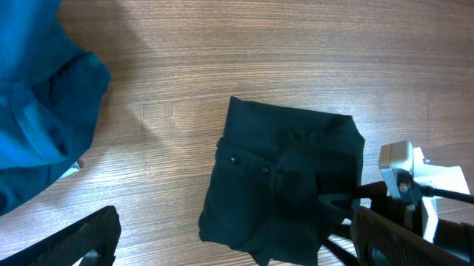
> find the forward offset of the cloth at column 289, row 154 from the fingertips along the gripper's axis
Around 17.2 centimeters forward.
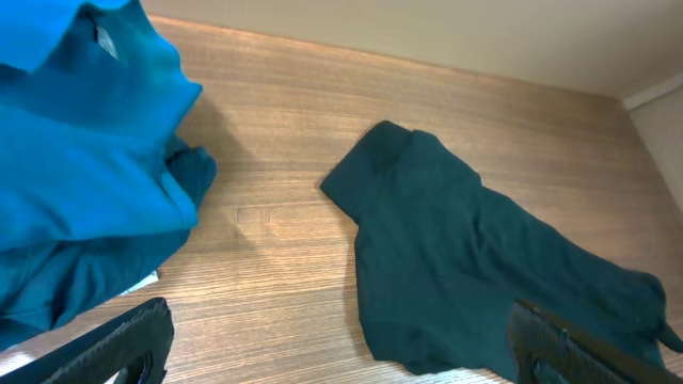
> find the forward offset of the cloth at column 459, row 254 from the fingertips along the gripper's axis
Around 32.4 centimeters forward.
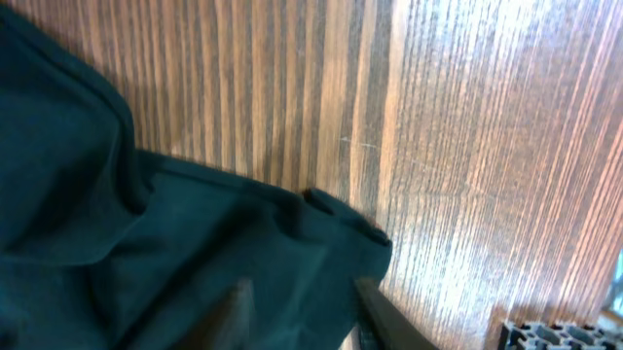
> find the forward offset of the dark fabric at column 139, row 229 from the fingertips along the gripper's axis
Around 6.9 centimeters forward.
